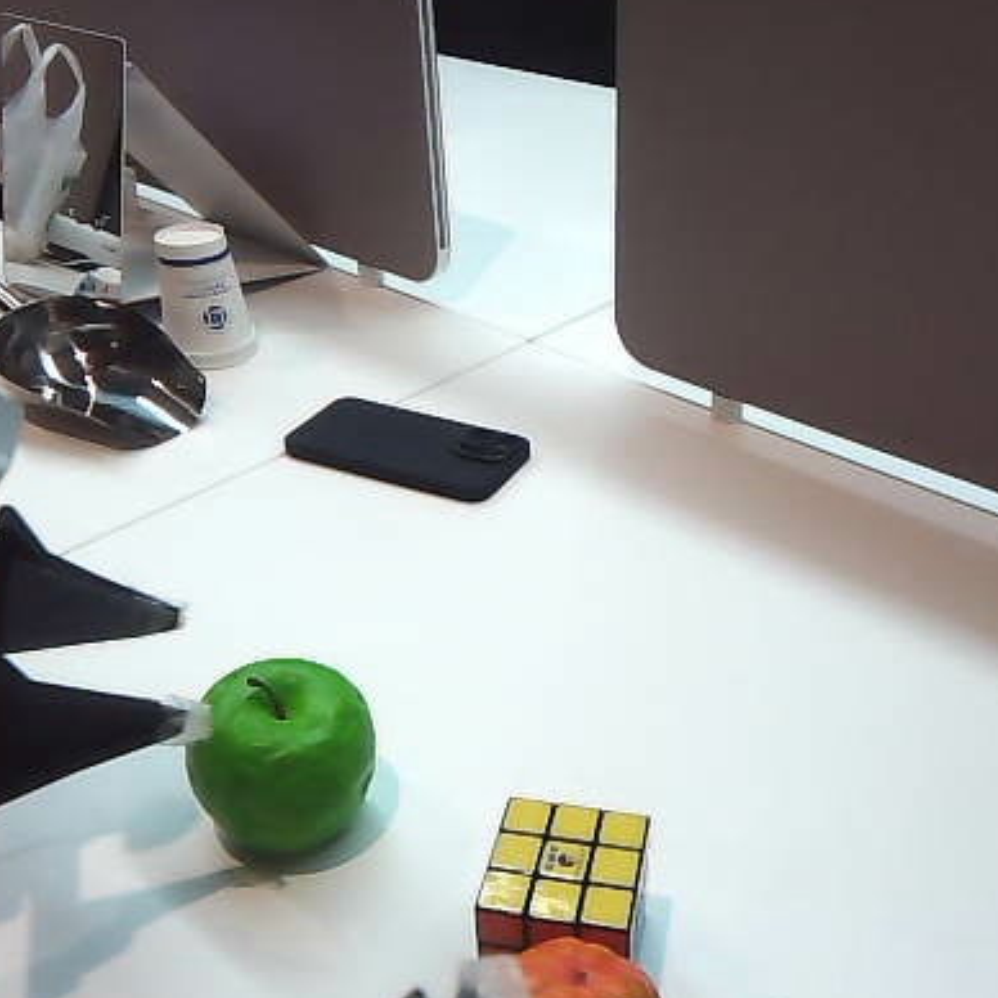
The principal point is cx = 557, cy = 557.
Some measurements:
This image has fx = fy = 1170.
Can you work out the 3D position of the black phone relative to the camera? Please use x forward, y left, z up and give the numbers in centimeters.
(81.1, 12.0, 7.9)
